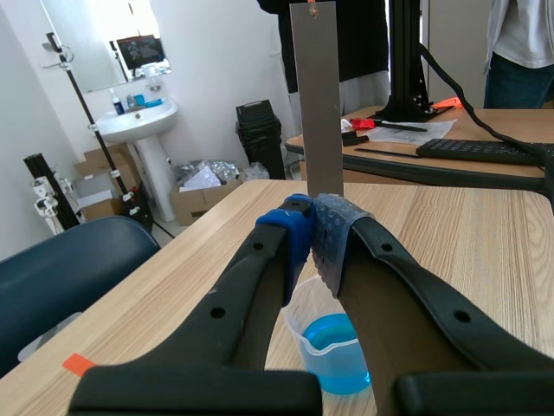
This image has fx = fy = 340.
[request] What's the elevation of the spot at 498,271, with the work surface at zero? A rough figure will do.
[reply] 0cm
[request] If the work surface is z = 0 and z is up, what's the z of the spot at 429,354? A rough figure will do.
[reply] 25cm
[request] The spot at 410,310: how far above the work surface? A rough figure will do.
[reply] 25cm
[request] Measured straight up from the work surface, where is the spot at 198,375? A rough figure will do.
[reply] 27cm
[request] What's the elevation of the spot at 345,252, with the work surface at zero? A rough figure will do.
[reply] 25cm
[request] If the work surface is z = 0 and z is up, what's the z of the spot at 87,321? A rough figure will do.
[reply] 0cm
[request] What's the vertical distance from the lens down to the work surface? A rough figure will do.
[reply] 31cm
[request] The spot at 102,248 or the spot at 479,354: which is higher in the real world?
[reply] the spot at 479,354
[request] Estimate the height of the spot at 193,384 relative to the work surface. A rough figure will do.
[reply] 27cm
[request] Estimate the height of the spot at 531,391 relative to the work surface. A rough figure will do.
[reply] 27cm
